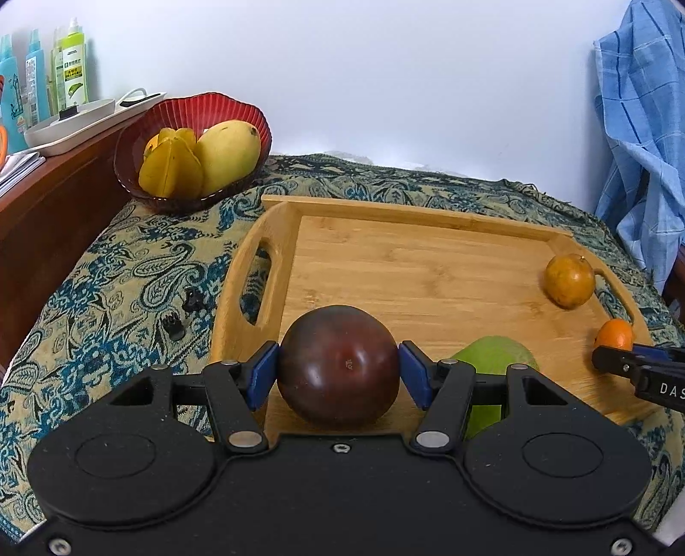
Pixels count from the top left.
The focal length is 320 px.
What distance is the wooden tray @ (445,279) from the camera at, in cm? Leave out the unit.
26.9
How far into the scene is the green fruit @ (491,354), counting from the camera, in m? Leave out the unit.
0.142
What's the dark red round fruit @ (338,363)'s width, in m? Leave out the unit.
0.053
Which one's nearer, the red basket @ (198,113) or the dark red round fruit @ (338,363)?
dark red round fruit
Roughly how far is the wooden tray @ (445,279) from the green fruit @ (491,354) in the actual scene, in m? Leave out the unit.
0.133
